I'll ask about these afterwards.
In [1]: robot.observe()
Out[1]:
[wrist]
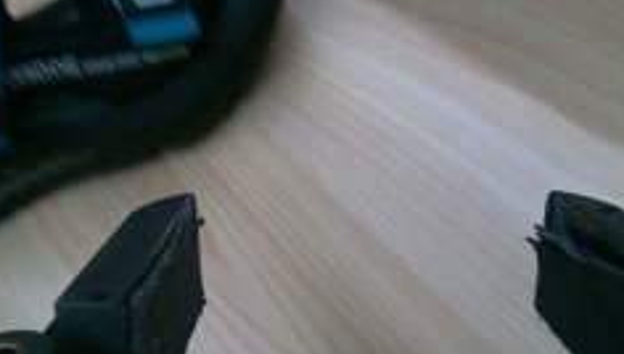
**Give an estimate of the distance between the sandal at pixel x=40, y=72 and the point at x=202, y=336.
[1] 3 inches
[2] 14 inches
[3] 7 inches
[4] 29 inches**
[1]

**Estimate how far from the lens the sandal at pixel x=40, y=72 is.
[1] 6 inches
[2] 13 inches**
[1]

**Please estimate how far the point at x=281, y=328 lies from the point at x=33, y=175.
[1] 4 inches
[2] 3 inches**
[1]

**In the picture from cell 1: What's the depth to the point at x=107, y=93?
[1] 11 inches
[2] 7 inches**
[2]

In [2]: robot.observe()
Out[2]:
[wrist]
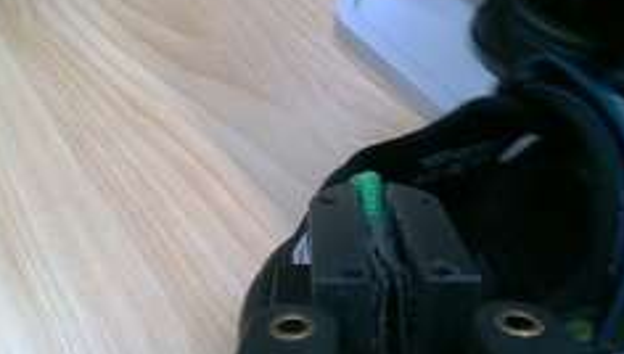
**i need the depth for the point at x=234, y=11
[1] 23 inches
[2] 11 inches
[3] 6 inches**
[2]

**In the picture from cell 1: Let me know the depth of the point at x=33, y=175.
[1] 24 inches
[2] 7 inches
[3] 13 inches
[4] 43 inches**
[2]

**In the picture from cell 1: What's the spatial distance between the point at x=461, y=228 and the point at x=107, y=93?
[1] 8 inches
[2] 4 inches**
[2]

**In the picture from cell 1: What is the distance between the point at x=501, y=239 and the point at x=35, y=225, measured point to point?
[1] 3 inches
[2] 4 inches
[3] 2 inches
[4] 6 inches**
[4]

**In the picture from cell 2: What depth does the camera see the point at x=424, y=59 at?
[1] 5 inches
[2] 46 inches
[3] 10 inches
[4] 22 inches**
[3]

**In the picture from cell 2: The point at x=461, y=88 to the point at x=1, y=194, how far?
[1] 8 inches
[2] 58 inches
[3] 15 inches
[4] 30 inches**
[1]

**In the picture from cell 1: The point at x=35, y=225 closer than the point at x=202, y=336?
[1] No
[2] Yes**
[1]

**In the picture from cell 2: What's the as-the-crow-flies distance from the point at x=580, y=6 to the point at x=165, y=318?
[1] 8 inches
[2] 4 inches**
[1]

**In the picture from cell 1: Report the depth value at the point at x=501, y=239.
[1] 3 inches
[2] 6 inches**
[2]

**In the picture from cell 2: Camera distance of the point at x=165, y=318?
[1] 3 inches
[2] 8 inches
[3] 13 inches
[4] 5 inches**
[2]

